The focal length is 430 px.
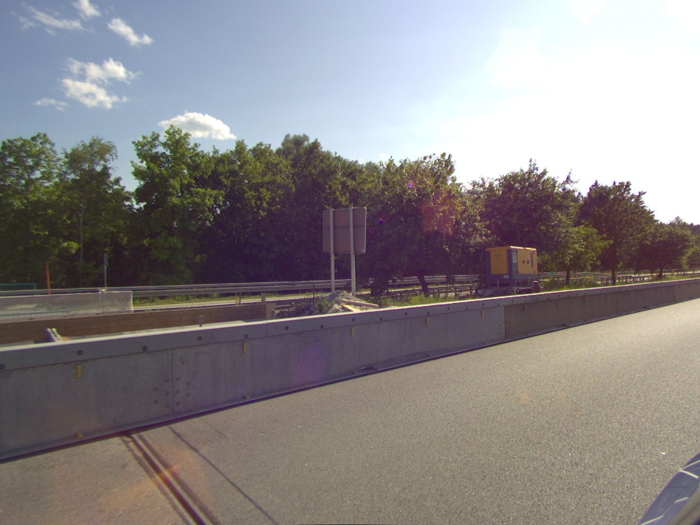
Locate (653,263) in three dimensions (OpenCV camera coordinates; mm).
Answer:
(26955, 69, 38897)

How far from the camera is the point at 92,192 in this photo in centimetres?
2699

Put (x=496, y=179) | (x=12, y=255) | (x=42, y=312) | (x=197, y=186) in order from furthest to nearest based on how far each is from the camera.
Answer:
(x=197, y=186) > (x=12, y=255) > (x=496, y=179) > (x=42, y=312)

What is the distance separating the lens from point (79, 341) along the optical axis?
25.1 feet

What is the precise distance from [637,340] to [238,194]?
27.4 meters

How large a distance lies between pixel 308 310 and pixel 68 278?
21.8 metres

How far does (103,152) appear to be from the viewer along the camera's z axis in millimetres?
26619

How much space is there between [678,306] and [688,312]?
1.40m

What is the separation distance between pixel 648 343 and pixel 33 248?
1244 inches

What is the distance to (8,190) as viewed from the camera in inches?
1065

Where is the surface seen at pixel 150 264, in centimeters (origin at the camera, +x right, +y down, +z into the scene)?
(-1332, 8, 2883)

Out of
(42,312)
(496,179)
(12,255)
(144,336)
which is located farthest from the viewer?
(12,255)

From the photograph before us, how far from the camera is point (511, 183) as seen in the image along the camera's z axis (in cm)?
2164

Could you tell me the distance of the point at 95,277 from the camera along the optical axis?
86.4 feet

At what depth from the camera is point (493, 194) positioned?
23492mm

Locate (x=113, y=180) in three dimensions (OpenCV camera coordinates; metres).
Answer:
(-16.58, -5.56, 30.17)

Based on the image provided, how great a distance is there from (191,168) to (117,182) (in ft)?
19.8

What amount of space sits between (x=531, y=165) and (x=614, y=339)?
1530 centimetres

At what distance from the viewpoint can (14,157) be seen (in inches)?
1035

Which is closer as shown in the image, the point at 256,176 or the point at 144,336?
the point at 144,336

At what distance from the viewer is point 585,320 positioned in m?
10.2

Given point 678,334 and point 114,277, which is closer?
point 678,334

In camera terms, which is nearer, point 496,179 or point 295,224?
point 496,179
